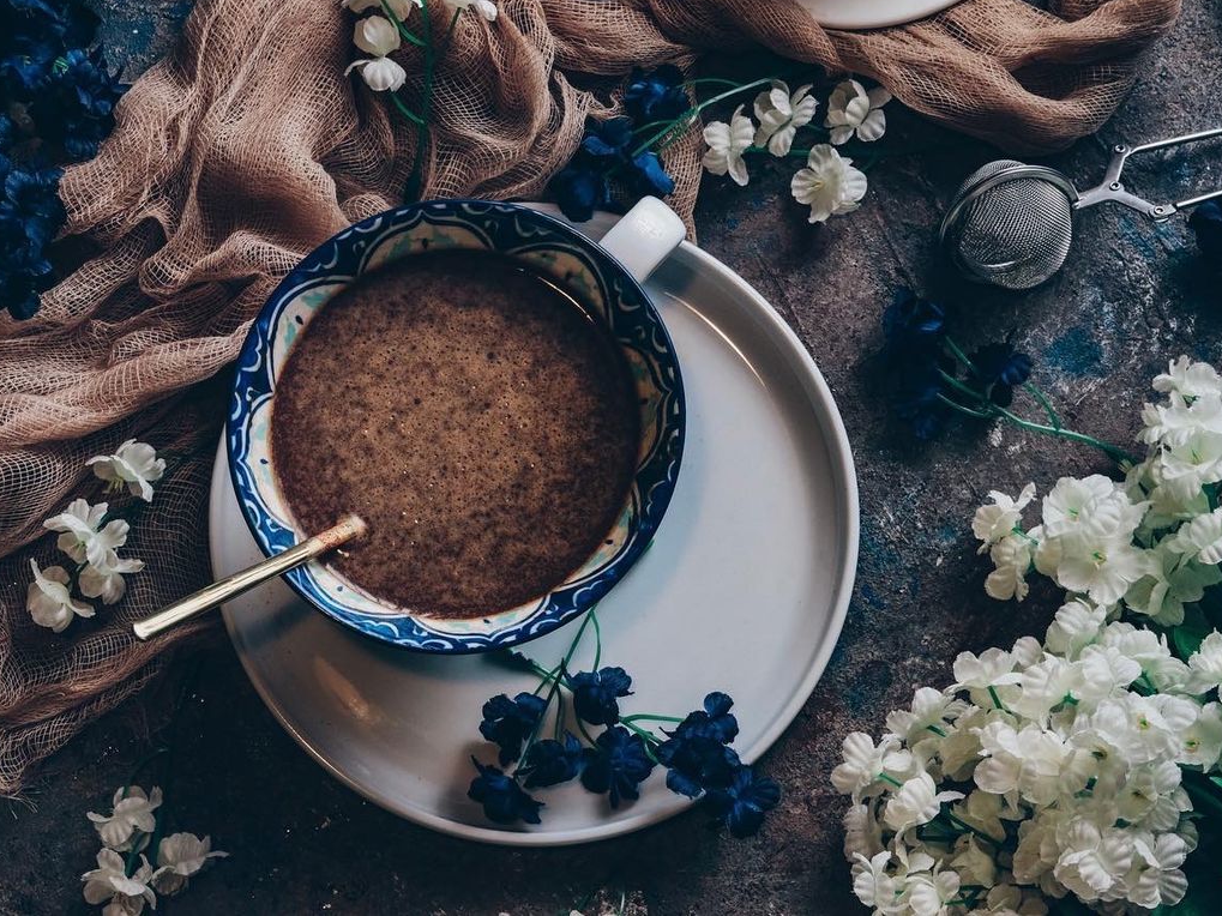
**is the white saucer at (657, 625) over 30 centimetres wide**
no

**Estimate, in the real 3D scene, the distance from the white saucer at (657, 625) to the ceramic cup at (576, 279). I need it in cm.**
9.1 centimetres

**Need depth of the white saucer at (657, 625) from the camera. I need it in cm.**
50.6 centimetres

